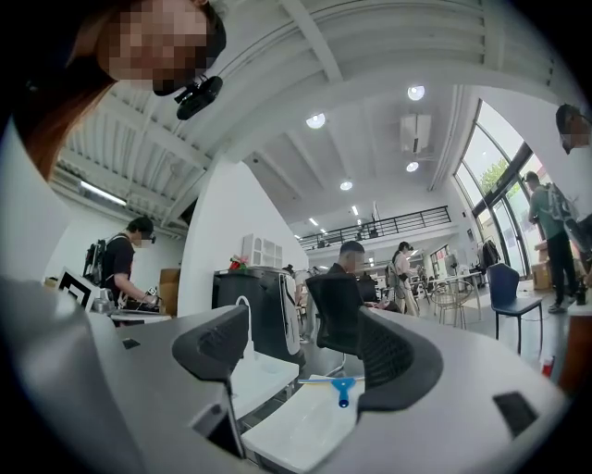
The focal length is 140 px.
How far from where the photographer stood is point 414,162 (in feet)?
14.320

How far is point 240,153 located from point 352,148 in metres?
5.050

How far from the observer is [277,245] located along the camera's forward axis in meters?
3.443

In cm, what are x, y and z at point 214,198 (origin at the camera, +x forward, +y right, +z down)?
(131.3, -86.7, -41.1)

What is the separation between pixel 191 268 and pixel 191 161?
149.4cm

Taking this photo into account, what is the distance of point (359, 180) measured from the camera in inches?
248.89

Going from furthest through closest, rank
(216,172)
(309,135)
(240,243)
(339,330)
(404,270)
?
(309,135)
(240,243)
(404,270)
(216,172)
(339,330)

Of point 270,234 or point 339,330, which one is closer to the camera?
point 339,330

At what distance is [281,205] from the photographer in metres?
7.945

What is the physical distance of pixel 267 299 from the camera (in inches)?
42.20

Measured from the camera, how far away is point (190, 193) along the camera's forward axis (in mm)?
2043

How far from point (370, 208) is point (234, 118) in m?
6.792

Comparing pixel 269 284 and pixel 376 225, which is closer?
pixel 269 284

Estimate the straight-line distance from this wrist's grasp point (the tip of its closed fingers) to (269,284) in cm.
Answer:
109.5

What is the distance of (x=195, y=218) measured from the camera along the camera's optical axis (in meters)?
1.190

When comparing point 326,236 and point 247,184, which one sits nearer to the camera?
point 247,184

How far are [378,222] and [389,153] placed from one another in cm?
318.9

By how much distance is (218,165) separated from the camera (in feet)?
4.604

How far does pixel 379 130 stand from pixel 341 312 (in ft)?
19.428

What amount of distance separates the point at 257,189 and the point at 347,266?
3.014 metres

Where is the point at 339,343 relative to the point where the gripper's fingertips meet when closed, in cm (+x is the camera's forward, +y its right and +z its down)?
(76.6, 32.5, 73.5)

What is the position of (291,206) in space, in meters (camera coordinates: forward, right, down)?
(7.968, -0.306, -1.791)

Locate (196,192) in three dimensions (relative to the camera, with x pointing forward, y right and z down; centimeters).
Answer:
(204.7, -173.0, -78.9)

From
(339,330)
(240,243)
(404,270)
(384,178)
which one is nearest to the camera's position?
(339,330)

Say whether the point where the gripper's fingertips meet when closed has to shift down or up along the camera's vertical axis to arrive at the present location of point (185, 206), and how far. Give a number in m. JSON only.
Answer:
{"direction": "up", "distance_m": 0.690}

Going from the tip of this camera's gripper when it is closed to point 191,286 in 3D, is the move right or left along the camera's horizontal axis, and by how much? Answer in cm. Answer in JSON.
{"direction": "left", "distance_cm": 87.0}

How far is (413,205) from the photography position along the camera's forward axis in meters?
5.222
